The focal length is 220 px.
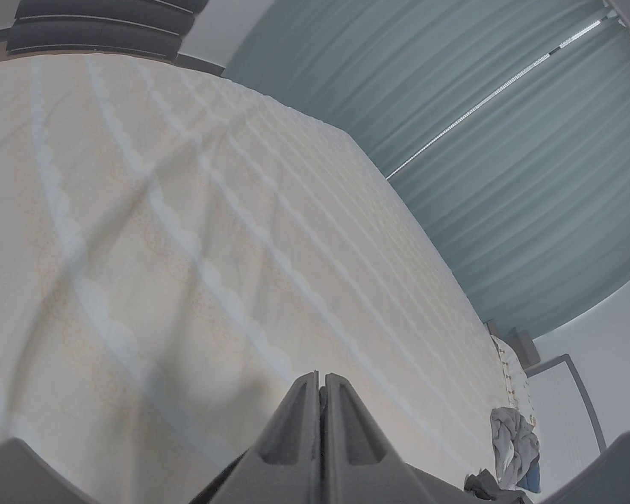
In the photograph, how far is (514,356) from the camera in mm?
941

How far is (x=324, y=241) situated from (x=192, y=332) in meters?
0.204

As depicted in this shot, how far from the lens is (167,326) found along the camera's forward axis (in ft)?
0.380

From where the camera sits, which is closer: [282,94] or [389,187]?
[389,187]

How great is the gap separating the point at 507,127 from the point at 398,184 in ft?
2.535

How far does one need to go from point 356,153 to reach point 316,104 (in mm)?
749

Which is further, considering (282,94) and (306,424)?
(282,94)

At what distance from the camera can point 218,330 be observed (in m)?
0.138

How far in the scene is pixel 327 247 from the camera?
11.57 inches

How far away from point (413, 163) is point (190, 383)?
1.476 metres

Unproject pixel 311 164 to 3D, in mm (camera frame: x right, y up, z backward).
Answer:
(-7, 178, -437)

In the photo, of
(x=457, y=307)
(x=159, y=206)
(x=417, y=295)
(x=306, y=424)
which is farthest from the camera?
(x=457, y=307)

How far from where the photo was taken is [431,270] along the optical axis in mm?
690

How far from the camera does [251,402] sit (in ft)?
0.408

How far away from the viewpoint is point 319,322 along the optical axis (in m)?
0.208

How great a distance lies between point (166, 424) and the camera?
0.277ft

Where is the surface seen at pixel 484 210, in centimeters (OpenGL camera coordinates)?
(105.0, 27.3, -116.0)

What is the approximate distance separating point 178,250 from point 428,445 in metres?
0.358

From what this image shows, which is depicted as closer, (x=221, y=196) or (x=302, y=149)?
(x=221, y=196)

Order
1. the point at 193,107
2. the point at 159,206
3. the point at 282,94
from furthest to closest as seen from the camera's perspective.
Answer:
the point at 282,94
the point at 193,107
the point at 159,206

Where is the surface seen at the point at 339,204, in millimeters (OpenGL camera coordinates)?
(46, 90, -413)

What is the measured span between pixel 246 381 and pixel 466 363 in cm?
61.5

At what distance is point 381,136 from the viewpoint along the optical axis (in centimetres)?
128.1
